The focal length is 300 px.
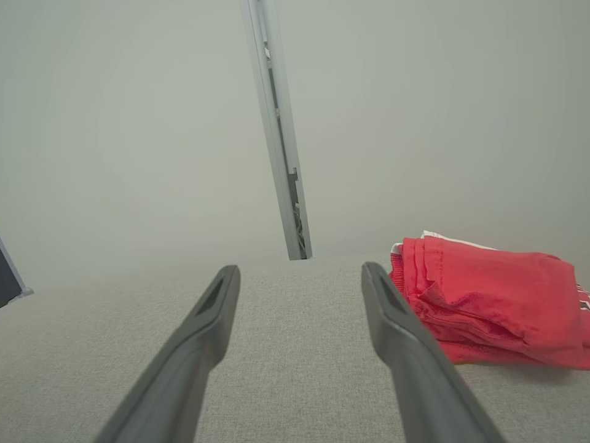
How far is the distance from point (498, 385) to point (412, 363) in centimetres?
23.8

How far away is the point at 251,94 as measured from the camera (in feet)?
2.392

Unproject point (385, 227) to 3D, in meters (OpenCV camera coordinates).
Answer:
(0.235, 0.015, 0.791)

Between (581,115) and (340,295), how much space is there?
68.2 cm

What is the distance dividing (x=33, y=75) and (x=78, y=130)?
170 mm

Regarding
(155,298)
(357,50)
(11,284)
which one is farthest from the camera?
(11,284)

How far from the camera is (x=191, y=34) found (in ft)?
2.255

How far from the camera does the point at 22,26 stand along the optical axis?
2.309ft

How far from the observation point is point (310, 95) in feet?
2.359

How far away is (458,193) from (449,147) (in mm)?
114

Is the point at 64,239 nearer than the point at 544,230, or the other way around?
the point at 544,230

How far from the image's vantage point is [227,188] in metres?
0.810

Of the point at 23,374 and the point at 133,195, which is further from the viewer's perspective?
the point at 133,195

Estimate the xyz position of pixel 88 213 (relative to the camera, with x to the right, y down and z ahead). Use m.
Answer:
(-0.609, -0.025, 0.878)

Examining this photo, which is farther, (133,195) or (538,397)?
(133,195)

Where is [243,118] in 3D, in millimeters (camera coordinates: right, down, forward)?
(-130, -257, 747)

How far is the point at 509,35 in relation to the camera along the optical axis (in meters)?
0.609

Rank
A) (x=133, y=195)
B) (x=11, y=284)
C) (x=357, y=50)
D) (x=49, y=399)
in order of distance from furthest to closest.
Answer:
1. (x=11, y=284)
2. (x=133, y=195)
3. (x=357, y=50)
4. (x=49, y=399)

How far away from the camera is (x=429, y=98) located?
677mm

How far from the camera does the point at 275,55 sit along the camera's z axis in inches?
27.42

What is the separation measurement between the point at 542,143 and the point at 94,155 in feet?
3.636

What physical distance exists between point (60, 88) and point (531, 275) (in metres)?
1.029

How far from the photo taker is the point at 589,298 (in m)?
0.290
